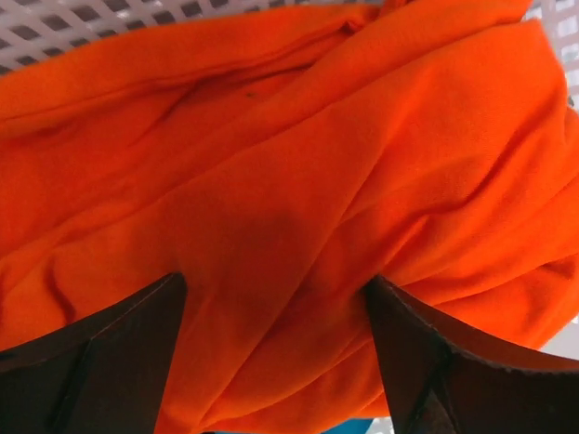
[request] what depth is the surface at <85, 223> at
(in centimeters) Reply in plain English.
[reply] That's 14.0 cm.
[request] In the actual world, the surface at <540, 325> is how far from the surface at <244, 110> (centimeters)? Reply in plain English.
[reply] About 15.4 cm apart.
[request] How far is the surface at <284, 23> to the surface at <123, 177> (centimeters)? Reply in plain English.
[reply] Estimated: 8.3 cm.
